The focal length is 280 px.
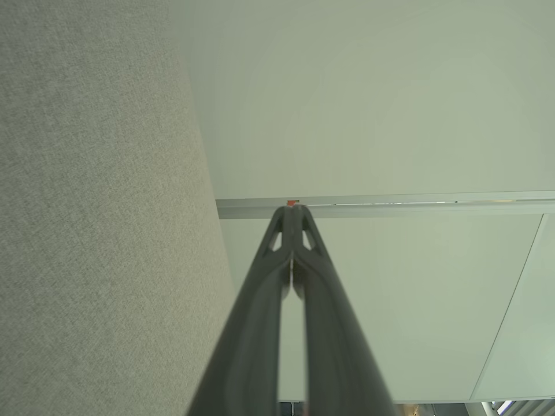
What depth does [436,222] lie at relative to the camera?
0.794 meters

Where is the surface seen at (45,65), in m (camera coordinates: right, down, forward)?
(-0.141, -0.087, 0.164)

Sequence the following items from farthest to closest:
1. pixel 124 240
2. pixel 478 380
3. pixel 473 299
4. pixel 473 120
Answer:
pixel 478 380 > pixel 473 299 > pixel 473 120 > pixel 124 240

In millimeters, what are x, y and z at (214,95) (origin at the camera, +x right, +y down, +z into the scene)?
(-154, -277, 682)

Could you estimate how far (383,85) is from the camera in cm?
63.8

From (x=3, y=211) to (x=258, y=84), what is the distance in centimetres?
60.7

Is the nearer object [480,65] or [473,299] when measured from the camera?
[480,65]

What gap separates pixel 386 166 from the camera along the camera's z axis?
735 mm

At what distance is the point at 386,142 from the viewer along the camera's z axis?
703mm

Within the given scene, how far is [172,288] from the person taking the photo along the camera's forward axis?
0.313 m

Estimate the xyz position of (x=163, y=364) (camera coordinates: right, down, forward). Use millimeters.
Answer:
(-118, 163, 294)

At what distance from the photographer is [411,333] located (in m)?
1.017

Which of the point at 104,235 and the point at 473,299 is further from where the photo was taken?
the point at 473,299

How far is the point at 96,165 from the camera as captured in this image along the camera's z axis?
205mm

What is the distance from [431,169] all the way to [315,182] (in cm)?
30.6

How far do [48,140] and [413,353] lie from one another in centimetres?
126.4

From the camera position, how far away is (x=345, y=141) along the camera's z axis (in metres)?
0.712

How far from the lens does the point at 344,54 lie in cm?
61.3

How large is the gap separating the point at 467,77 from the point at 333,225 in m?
0.492

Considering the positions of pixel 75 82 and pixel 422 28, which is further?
pixel 422 28

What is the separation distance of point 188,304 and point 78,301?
0.561 feet

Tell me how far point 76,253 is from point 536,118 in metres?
0.915

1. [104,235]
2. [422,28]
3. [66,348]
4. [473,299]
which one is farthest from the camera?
[473,299]
